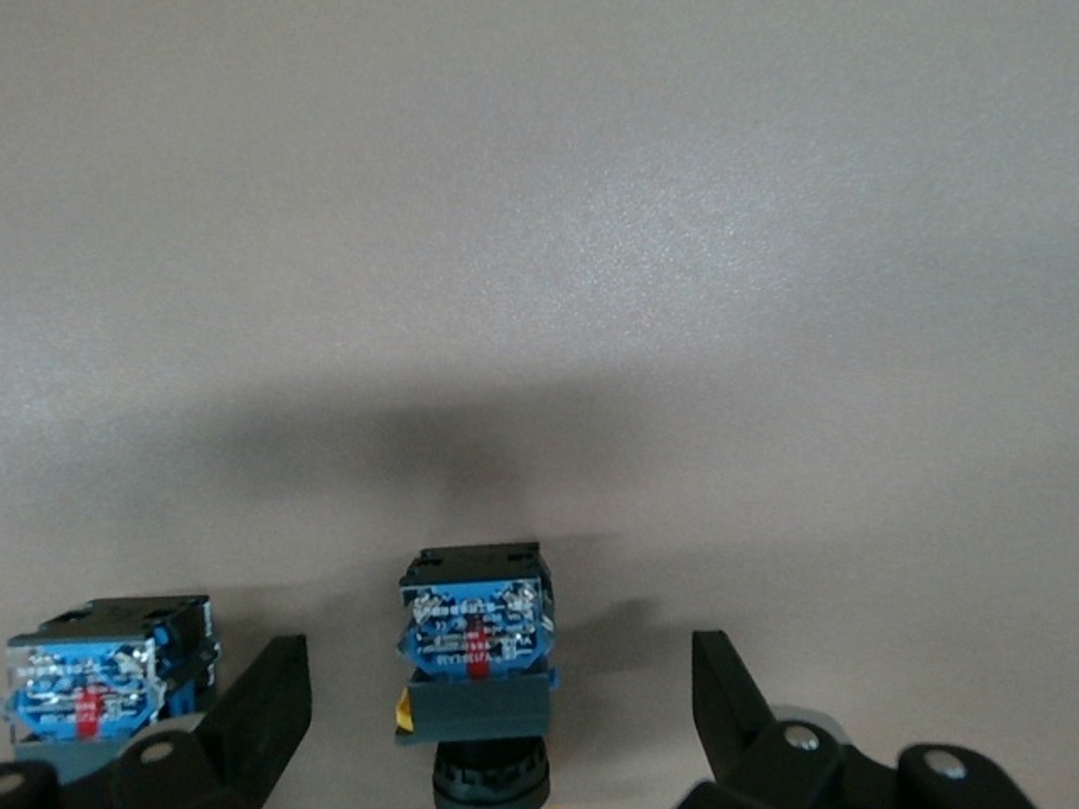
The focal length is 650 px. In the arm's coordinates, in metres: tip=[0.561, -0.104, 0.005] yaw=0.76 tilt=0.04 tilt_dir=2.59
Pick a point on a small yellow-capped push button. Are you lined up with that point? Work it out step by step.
Small yellow-capped push button: at (477, 649)
Spot straight below the gripper: (500, 644)
Error right in the image ≈ -0.005 m
Error up in the image ≈ 0.003 m
Image right, in the arm's axes = (cos(yaw), sin(yaw)) = (cos(0.76), sin(0.76)) = (0.725, 0.689)
Image up, in the arm's axes = (-sin(yaw), cos(yaw)) = (-0.689, 0.725)
Move = error right × image right + error up × image up = -0.005 × (0.725, 0.689) + 0.003 × (-0.689, 0.725) = (-0.006, -0.001) m
Target = tip + move = (0.561, -0.104) + (-0.006, -0.001) = (0.555, -0.105) m
Length of the move = √((-0.006)² + (-0.001)²) = 0.006 m
Lined up (within 0.02 m)? 0.006 < 0.02, so yes
